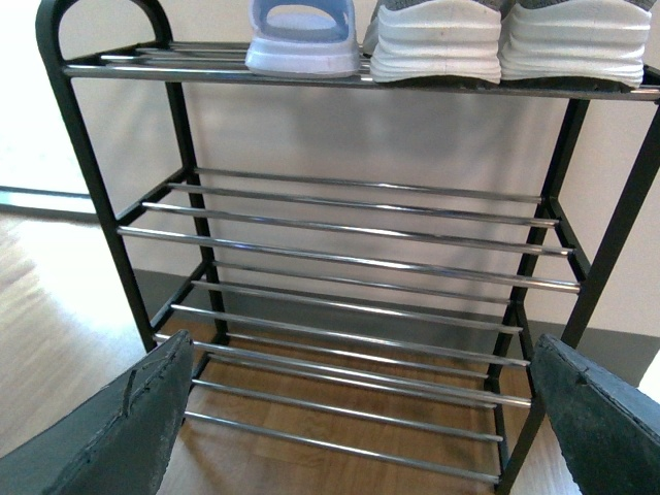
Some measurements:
closer to viewer the pale slipper at pixel (301, 35) vs the spot at (474, 30)	The spot at (474, 30)
the spot at (29, 363) depth from viewpoint	78.9 cm
the spot at (225, 180) depth estimate	62.8 cm
the spot at (46, 335) depth	86.4 cm
range to the spot at (532, 120)	49.1 cm
depth reading for the spot at (321, 390)	70.2 cm
depth at the spot at (8, 319)	91.2 cm
Euclidean distance the spot at (225, 180) to the spot at (532, 120)	43.0 cm
